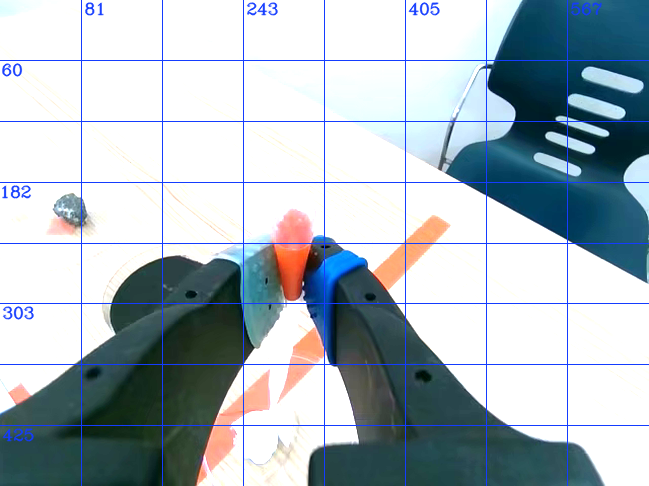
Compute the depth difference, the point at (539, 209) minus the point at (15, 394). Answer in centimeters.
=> Close to 61.3 centimetres.
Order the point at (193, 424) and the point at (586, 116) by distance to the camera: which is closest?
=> The point at (193, 424) is closer to the camera.
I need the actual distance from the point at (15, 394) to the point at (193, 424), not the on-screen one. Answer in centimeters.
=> Estimated: 23.3 centimetres.
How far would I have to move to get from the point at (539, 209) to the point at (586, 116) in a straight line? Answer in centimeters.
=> Around 21.0 centimetres.
